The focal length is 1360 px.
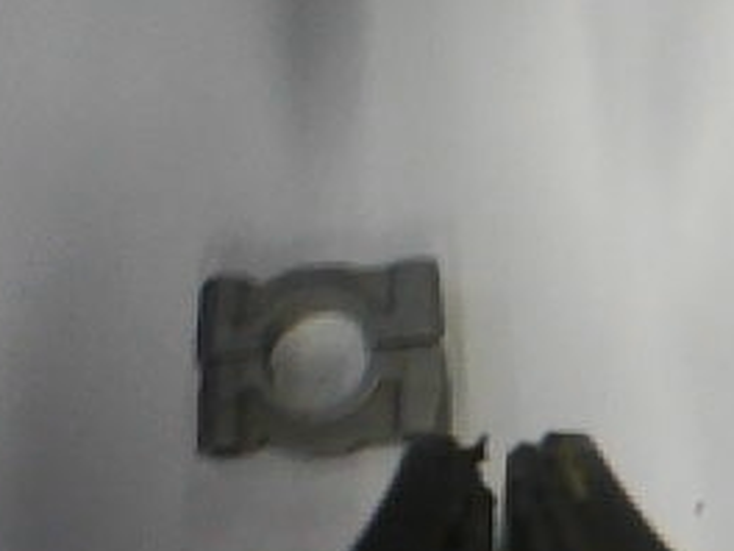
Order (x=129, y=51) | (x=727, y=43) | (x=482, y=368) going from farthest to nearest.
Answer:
(x=129, y=51) → (x=727, y=43) → (x=482, y=368)

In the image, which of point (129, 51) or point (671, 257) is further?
point (129, 51)

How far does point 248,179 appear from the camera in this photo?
1.069 feet

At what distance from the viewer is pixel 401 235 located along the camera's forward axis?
314 mm

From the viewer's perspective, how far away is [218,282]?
0.305 meters

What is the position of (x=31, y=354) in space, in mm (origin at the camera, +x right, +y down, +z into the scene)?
(-74, 17, 316)

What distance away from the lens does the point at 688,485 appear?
282 millimetres

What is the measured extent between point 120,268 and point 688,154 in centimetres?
13.4

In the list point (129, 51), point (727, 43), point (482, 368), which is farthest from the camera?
point (129, 51)

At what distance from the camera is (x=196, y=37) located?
34.4cm

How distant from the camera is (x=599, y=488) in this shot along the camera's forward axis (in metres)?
0.107

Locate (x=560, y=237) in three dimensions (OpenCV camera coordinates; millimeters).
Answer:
(44, -9, 309)

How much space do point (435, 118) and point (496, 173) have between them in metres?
0.021

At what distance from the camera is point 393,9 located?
33.9cm

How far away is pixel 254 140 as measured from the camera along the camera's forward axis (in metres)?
0.330

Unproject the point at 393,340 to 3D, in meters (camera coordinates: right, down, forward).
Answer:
(0.006, 0.014, 0.292)

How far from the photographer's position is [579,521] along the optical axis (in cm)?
10.1

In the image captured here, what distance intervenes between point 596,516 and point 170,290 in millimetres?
224

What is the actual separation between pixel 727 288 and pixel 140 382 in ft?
0.432

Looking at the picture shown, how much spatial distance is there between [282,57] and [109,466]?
0.107 metres

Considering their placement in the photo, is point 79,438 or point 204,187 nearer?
point 79,438

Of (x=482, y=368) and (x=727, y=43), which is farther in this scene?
(x=727, y=43)
